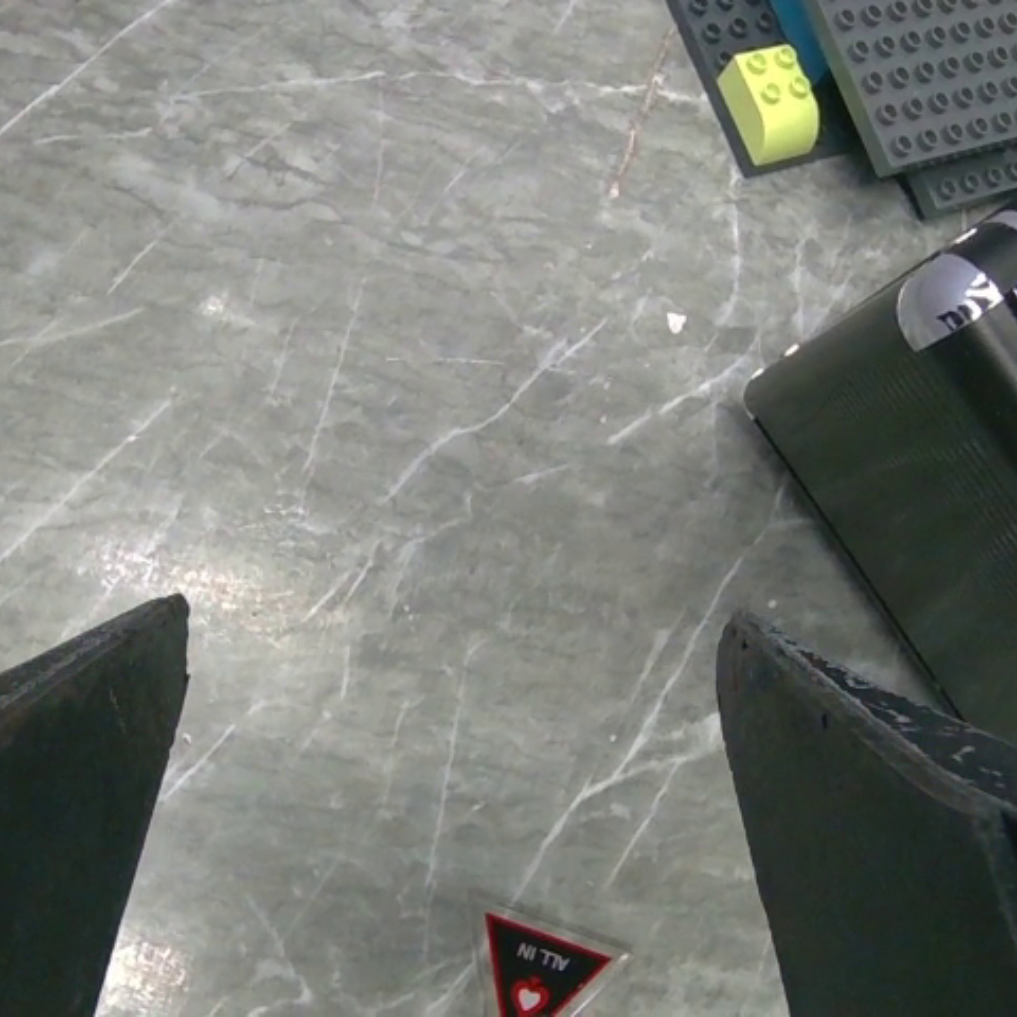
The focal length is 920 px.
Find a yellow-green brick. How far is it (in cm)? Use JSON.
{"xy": [768, 90], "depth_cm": 42.4}
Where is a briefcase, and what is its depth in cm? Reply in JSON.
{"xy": [1009, 422], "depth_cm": 18.7}
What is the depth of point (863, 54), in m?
0.41
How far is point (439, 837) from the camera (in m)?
0.36
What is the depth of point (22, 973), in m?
0.10
